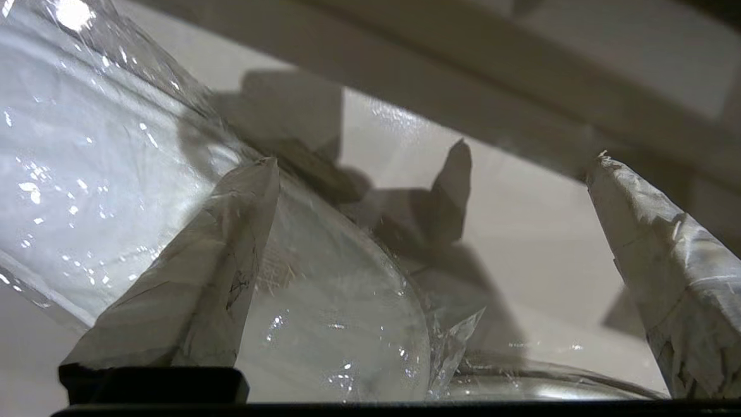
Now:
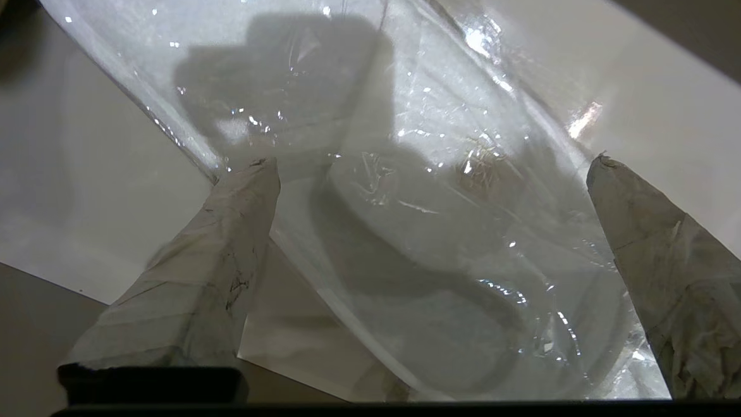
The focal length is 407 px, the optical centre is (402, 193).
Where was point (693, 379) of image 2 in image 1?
on the gripper
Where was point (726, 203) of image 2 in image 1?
[521, 252]
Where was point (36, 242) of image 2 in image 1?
out of view
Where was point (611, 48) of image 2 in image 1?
[384, 148]
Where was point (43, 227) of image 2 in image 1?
out of view
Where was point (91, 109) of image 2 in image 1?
out of view
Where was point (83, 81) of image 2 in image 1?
out of view
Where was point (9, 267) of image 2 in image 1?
out of view
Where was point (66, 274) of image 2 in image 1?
out of view
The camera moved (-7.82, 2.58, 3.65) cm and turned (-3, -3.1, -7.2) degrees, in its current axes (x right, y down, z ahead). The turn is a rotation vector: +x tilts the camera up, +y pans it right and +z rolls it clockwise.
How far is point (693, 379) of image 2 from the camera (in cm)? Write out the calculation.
Same point in image 1: it moves with the camera, so can't triangulate
Depth ≈ 7.6 cm
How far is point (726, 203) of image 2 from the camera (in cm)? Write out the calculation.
Same point in image 1: (521, 252)
Lens distortion: small
Without the rotation = (521, 252) rotated by (3, 3.1, 7.2) degrees = (537, 247)
Parallax in x = 537 - 726 = -189 px
Pixels from centre = 537 - 402 = 135 px
Depth = (focal length · move right - pixels from centre · move ahead) / parallax = (407 · (-7.82) - 135 · 3.65) / (-189) = (-3182.74 - 492.75) / (-189) = -3675.49 / (-189) = 19.4 cm
